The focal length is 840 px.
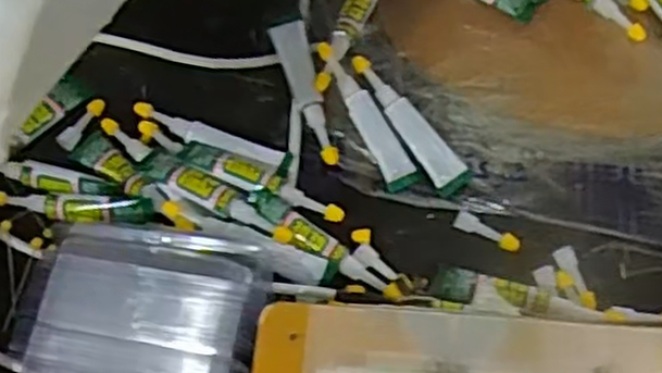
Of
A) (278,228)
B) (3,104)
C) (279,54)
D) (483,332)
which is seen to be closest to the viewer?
(3,104)

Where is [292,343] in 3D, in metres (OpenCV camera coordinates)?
(-0.016, 0.064, 0.344)

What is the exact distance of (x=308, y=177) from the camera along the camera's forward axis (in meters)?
0.413

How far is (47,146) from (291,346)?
180 mm

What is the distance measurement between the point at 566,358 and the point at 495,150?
123 mm

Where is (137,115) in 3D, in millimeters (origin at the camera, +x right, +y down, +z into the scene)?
(-100, -36, 433)

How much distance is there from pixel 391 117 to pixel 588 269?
0.119 metres

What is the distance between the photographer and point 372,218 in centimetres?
40.5

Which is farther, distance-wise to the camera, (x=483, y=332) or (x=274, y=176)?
(x=274, y=176)

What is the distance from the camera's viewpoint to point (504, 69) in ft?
1.444

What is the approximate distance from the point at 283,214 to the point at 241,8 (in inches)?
5.62

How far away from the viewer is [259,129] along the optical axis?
42.9 centimetres

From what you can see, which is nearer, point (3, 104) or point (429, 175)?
point (3, 104)

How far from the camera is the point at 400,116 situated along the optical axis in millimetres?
419

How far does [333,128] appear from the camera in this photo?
426mm

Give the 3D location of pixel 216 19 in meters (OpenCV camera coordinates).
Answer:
(-0.064, -0.094, 0.471)

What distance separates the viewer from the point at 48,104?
1.442 ft

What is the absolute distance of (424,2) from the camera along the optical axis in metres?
0.456

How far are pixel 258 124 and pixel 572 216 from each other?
0.536ft

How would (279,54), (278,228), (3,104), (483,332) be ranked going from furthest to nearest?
(279,54), (278,228), (483,332), (3,104)

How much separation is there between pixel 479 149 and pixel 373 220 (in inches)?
2.67

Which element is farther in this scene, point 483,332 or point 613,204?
point 613,204

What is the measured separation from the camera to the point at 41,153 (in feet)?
1.410
